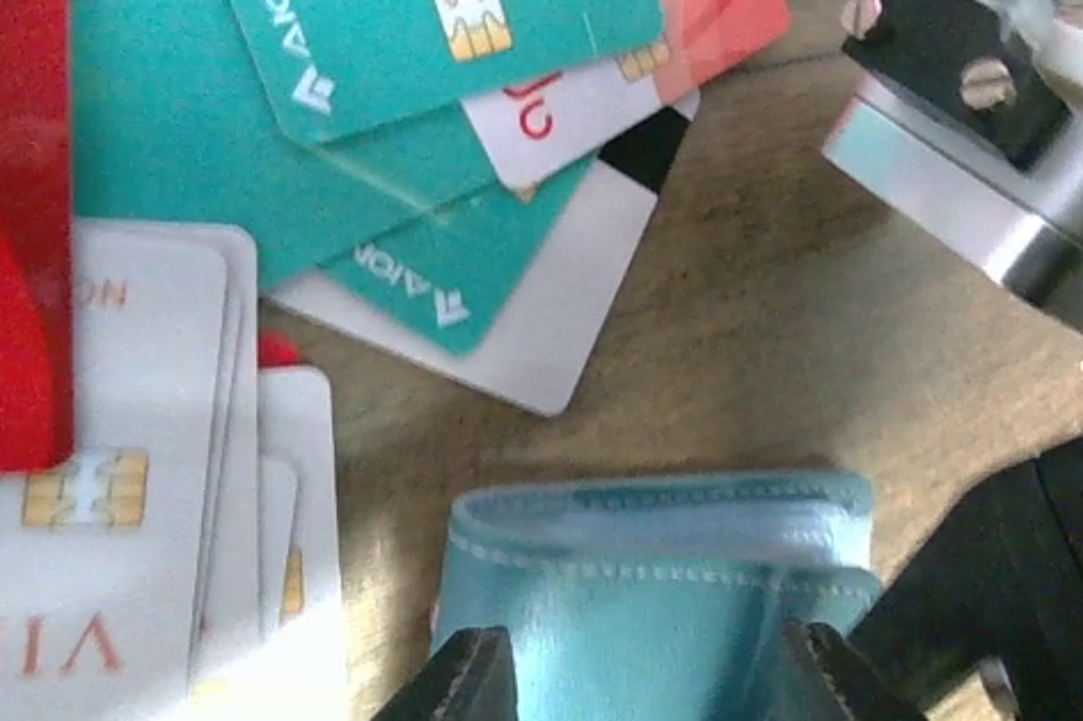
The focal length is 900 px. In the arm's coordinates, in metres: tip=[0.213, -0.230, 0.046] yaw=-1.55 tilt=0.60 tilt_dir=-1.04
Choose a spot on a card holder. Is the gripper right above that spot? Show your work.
Card holder: at (644, 596)
Where the gripper would land: (549, 595)
Offset right in the image: about 0.014 m
Offset up in the image: about -0.003 m
Image right, in the arm's axes = (cos(yaw), sin(yaw)) = (cos(-1.55), sin(-1.55)) = (0.021, -1.000)
Image up, in the arm's axes = (-sin(yaw), cos(yaw)) = (1.000, 0.021)
Move = offset right * image right + offset up * image up = 0.014 * (0.021, -1.000) + (-0.003) * (1.000, 0.021) = (-0.003, -0.014) m
Goal = tip + move = (0.213, -0.230) + (-0.003, -0.014) = (0.210, -0.244) m
Distance to move = sqrt((-0.003)^2 + (-0.014)^2) = 0.014 m
Lined up (within 0.02 m)? 0.014 < 0.02, so yes
